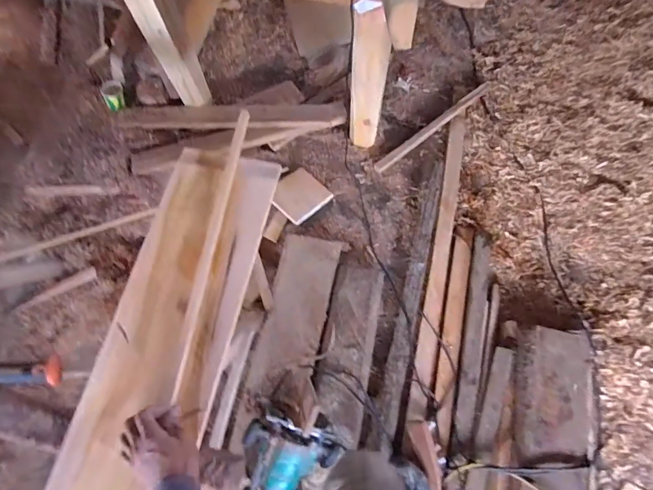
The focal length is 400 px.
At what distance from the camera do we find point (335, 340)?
135.4cm

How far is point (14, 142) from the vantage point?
1.681 metres

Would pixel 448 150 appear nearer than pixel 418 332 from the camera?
No

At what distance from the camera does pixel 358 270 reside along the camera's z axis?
1.444 metres

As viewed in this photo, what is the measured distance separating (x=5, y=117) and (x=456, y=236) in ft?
6.500

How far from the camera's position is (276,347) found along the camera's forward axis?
4.465 feet

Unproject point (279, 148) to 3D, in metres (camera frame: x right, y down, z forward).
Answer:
(-0.193, -0.397, 1.672)

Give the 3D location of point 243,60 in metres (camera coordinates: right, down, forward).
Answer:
(-0.379, -0.846, 1.853)

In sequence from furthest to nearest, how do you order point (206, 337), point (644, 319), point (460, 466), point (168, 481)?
point (644, 319), point (460, 466), point (206, 337), point (168, 481)

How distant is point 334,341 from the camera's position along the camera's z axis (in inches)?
53.34

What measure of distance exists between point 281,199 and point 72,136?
3.112 feet

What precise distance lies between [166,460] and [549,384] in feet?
3.827

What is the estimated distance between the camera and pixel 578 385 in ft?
4.171

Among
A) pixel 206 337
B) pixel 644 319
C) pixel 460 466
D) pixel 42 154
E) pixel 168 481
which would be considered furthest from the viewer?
pixel 42 154

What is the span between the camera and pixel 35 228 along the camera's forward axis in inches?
61.91

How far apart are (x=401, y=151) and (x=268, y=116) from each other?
0.576 m

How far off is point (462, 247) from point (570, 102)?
2.867 ft

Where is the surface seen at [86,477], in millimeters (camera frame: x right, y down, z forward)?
(-352, 340, 592)

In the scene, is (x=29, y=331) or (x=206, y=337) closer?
(x=206, y=337)

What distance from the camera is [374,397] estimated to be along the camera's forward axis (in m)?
1.325

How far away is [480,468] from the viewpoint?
1223 millimetres

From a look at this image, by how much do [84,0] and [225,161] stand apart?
1589 millimetres

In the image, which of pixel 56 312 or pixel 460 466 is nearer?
pixel 460 466
